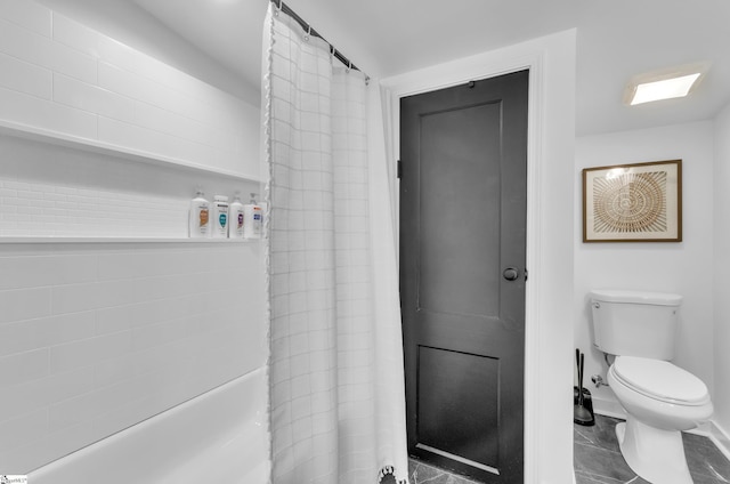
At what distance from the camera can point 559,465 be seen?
1388 mm

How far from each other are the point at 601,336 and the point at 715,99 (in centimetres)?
165

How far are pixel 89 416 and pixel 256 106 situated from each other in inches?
69.3

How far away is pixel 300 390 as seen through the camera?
43.8 inches

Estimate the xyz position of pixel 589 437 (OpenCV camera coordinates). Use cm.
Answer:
(150, 131, 204)

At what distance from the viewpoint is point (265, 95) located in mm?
1020

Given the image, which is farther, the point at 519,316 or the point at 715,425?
the point at 715,425

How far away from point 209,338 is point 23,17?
145 centimetres

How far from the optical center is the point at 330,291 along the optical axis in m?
1.21

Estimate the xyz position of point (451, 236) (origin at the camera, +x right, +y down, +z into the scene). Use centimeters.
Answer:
(47, -3, 166)

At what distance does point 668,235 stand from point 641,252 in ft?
0.64

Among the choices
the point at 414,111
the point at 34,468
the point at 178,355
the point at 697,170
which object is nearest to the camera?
the point at 34,468

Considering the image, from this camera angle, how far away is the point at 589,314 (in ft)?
7.90

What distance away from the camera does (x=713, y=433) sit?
6.66ft

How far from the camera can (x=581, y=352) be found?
7.97 feet

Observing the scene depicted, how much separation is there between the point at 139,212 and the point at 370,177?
1078 mm

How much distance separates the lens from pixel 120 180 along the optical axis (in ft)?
4.25

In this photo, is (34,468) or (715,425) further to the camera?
(715,425)

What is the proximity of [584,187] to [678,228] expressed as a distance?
0.64 m

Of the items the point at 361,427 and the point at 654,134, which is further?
the point at 654,134

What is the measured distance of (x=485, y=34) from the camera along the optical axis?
1.43 m

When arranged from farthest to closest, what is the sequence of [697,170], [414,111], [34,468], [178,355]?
[697,170], [414,111], [178,355], [34,468]

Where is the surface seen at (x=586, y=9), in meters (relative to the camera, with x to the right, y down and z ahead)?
(0.90, -0.94, 1.23)
